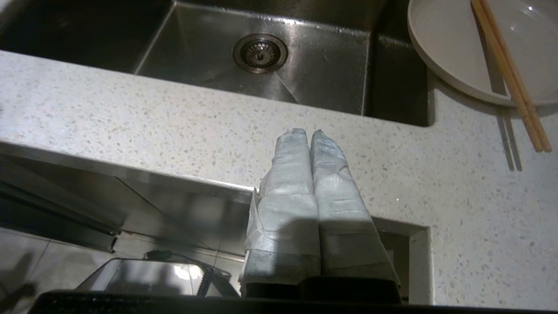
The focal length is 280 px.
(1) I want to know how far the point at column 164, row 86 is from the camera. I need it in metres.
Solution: 0.288 m.
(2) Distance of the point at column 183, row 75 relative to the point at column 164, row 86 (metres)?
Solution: 0.316 m.
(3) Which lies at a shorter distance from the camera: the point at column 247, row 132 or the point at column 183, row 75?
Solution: The point at column 247, row 132.
